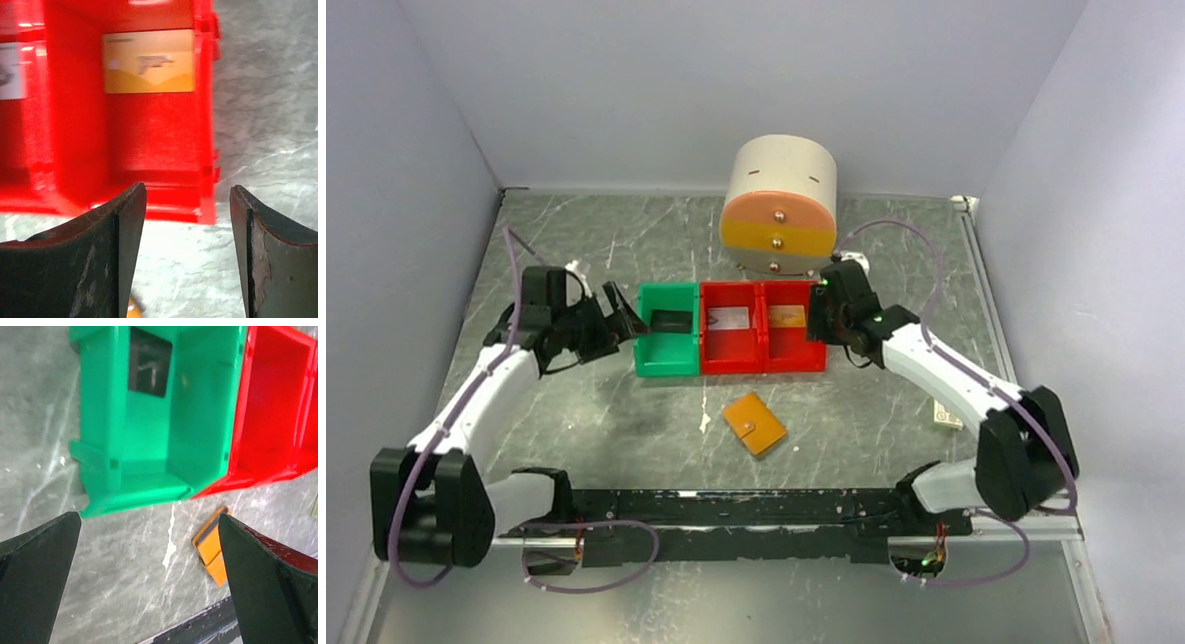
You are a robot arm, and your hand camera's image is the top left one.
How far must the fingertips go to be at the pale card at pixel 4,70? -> 24.2 centimetres
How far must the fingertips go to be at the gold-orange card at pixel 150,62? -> 14.3 centimetres
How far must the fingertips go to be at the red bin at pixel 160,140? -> 11.0 centimetres
